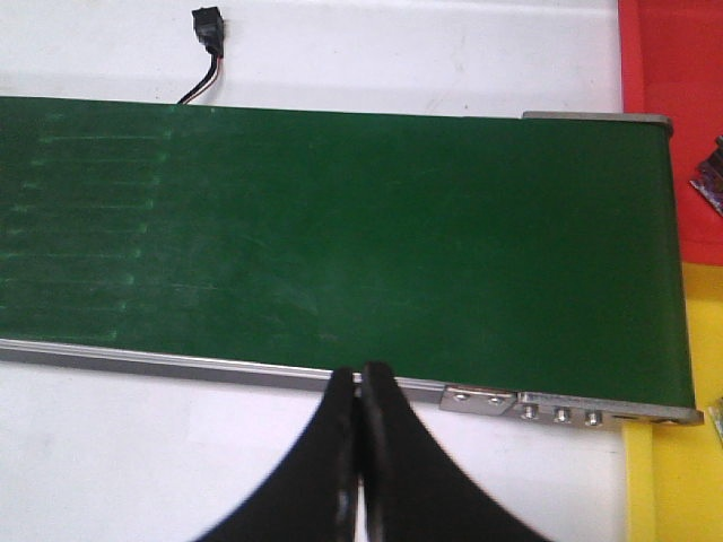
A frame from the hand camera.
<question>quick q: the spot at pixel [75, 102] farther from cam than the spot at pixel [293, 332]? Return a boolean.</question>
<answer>True</answer>
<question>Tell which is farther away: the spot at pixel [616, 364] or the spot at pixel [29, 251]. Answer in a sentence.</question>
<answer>Of the pair the spot at pixel [616, 364] and the spot at pixel [29, 251], the one farther out is the spot at pixel [29, 251].</answer>
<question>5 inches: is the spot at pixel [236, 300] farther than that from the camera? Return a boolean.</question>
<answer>True</answer>
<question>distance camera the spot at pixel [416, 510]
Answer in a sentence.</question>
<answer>The spot at pixel [416, 510] sits 2.6 inches from the camera.</answer>
